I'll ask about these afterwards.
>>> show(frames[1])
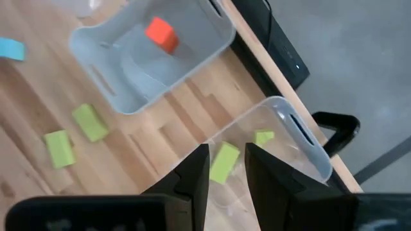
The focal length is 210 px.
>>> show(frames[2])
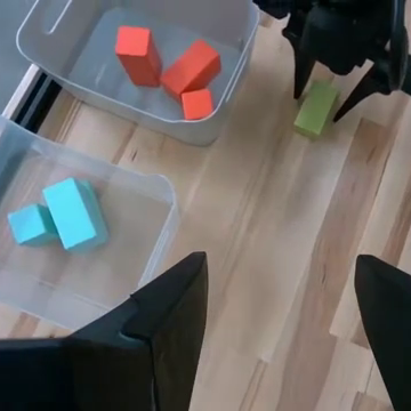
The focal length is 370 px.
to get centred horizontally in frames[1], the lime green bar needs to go right.
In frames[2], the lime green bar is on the right.
